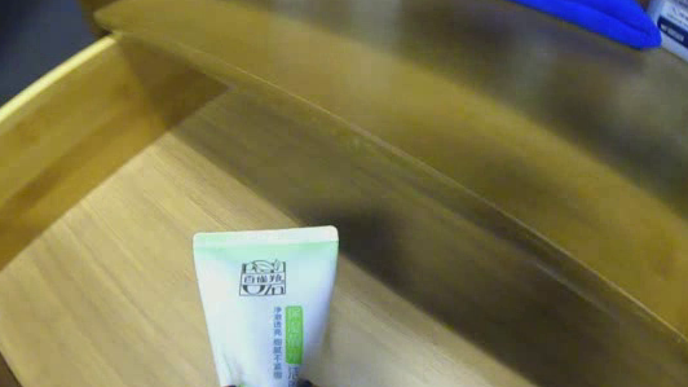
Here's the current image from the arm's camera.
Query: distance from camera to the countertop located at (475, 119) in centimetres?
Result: 14.9
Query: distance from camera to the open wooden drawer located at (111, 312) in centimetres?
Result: 19.4
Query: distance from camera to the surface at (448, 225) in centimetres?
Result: 24.9
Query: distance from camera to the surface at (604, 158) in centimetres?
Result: 14.2
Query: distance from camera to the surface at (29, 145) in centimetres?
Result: 19.2
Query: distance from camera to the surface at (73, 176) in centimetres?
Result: 23.0
